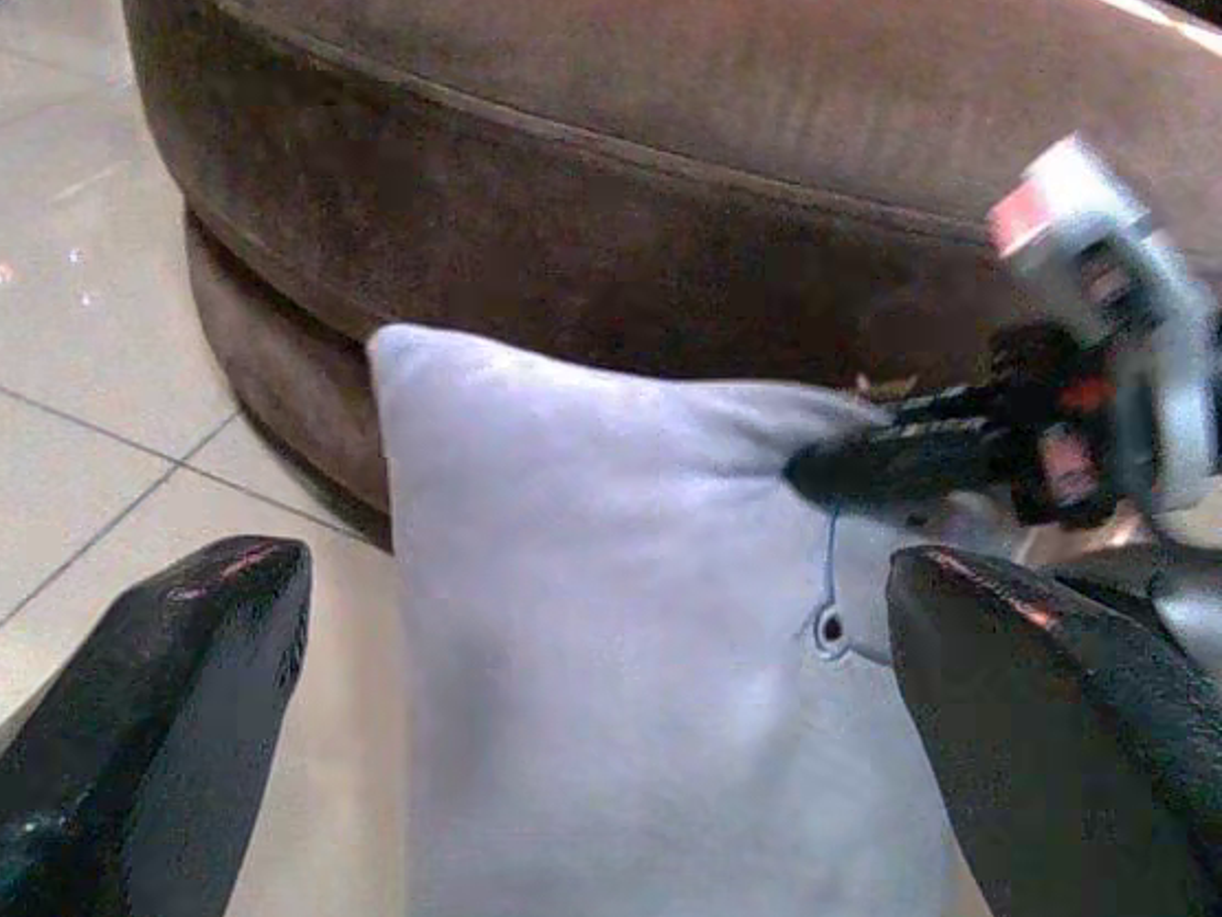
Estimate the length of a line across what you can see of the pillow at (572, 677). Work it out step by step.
Real size ≈ 16.8 cm
Opposite edges: (410, 687), (870, 660)
Size in the image = √((870 - 410)² + (687 - 660)²) = 461 px
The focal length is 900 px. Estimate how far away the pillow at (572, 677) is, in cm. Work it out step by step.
Distance from the camera = focal length · real size / size in the image = 900 · 16.8 / 461 = 32.8 cm
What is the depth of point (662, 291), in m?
0.392
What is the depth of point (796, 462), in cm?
32.6
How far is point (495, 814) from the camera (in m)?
0.321
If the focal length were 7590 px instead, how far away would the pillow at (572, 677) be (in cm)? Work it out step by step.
Distance from the camera = focal length · real size / size in the image = 7590 · 16.8 / 461 = 276.6 cm
